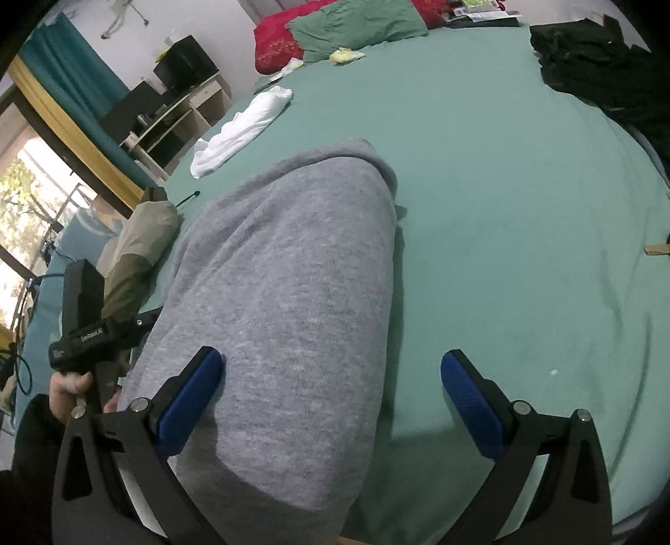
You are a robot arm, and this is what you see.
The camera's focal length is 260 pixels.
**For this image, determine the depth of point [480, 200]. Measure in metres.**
Estimated at 0.188 m.

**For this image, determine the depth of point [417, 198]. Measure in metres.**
Estimated at 0.219 m.

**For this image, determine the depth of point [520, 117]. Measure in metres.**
Estimated at 0.212 m.

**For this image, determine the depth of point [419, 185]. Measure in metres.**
Estimated at 0.227 m.

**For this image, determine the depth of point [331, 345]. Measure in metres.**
Estimated at 0.106 m.

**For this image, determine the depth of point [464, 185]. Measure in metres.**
Estimated at 0.203 m.

